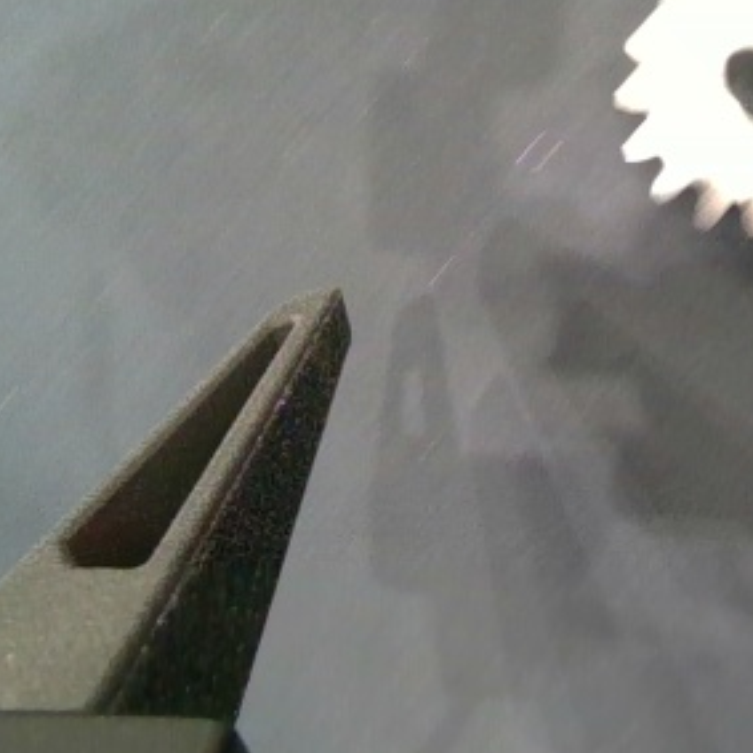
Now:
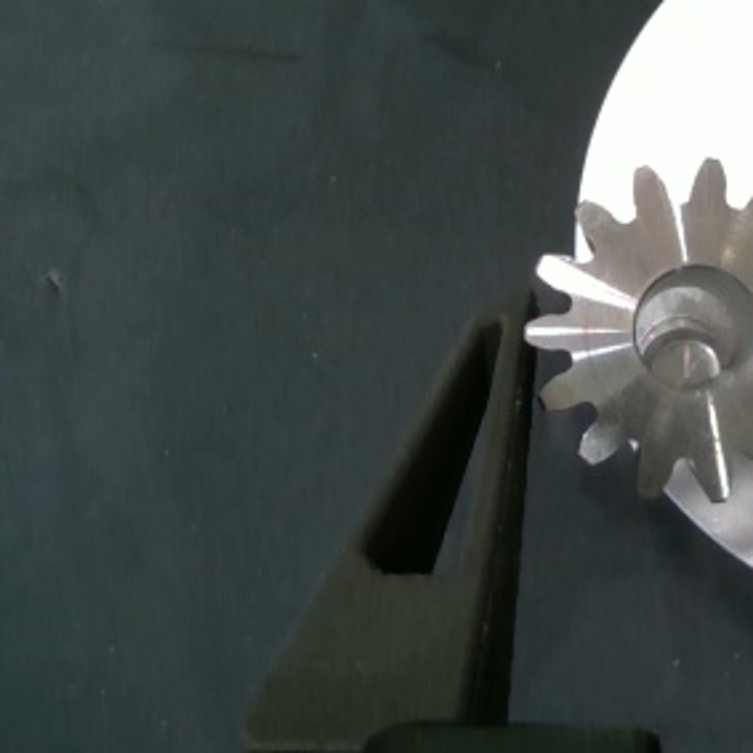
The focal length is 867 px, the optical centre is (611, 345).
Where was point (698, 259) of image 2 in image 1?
moved
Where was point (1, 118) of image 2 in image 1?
out of view
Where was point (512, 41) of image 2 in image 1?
out of view
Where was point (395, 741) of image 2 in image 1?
on the gripper
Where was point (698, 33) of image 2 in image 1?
out of view
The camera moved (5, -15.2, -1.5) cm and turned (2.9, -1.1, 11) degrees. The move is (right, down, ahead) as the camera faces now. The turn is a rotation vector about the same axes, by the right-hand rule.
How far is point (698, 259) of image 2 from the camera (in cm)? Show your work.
In image 1: it moved, so can't triangulate
Estimated depth ≈ 10.6 cm
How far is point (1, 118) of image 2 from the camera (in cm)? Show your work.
In image 1: out of view, so can't triangulate
Estimated depth ≈ 16.8 cm
